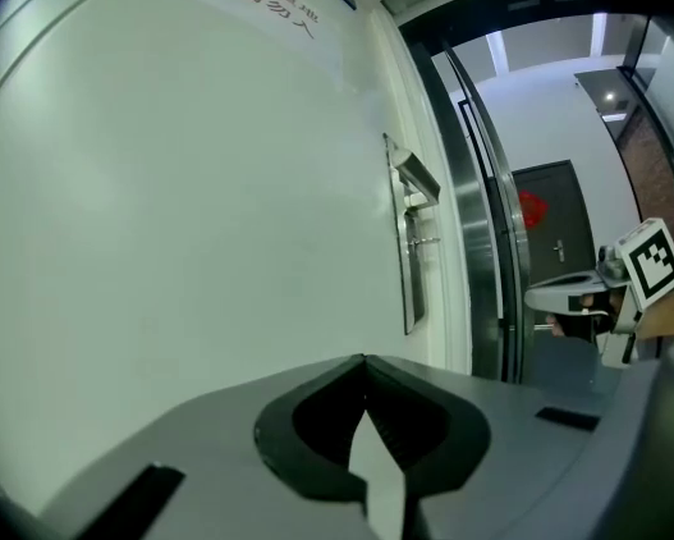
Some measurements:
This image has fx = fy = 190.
1. Tell me the distance between the small stub seen at (426, 239) and pixel (253, 129). Tell me briefly.
The small stub seen at (426, 239) and pixel (253, 129) are 283mm apart.
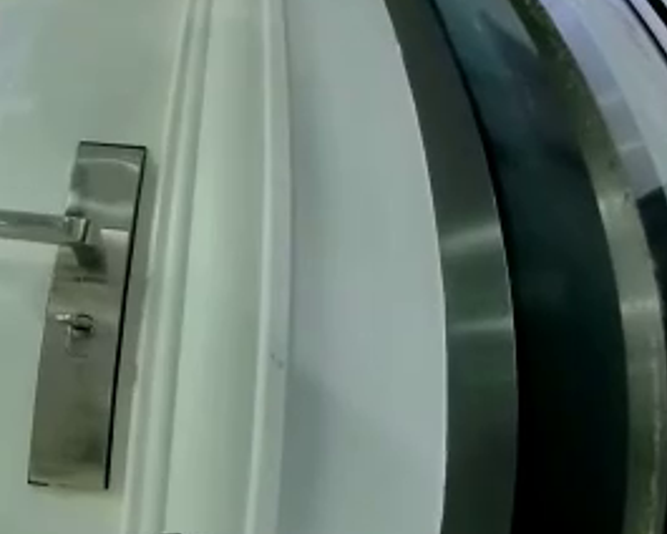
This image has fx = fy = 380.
2. Tell me the distance between the key seen at (76, 328) and pixel (142, 162). Tell me briefly.
The key seen at (76, 328) and pixel (142, 162) are 181mm apart.
